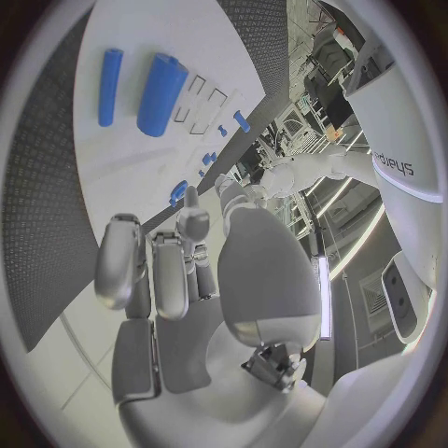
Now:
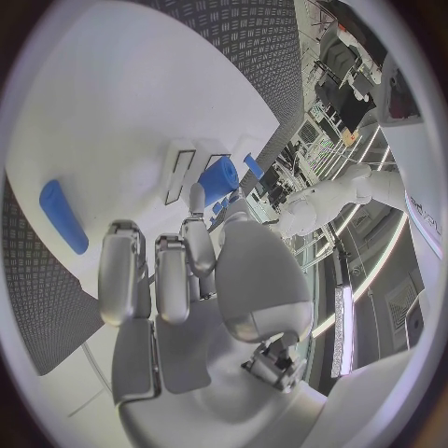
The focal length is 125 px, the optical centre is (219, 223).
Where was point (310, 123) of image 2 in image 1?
[296, 114]
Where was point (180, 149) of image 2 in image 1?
[197, 74]
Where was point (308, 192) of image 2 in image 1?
[288, 160]
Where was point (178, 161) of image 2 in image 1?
[193, 83]
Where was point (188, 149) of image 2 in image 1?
[201, 77]
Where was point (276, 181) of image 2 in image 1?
[258, 163]
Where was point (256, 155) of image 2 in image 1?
[245, 115]
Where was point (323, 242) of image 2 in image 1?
[300, 227]
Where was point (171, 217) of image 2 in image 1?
[171, 144]
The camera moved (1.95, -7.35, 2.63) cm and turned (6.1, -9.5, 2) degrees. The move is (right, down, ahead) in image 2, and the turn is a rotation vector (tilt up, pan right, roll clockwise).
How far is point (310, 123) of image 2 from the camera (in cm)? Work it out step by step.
Match in image 1: (296, 114)
Lens distortion: too large to triangulate
Depth ~ 177.8 cm
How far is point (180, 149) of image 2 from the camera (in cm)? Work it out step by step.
Match in image 1: (197, 74)
Lens distortion: too large to triangulate
Depth ~ 8.9 cm
